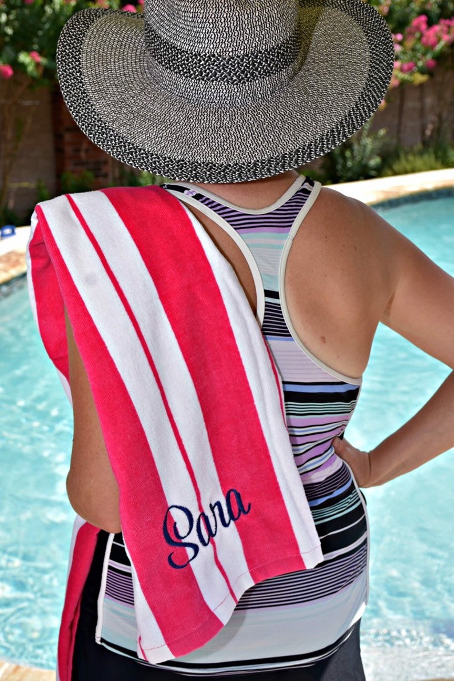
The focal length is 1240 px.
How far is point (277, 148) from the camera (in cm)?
152.2
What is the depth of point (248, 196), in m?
1.527
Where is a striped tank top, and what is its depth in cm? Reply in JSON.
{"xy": [325, 476], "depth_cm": 165.6}
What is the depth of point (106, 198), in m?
1.466
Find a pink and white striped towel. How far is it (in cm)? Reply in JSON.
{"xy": [171, 408], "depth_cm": 147.0}
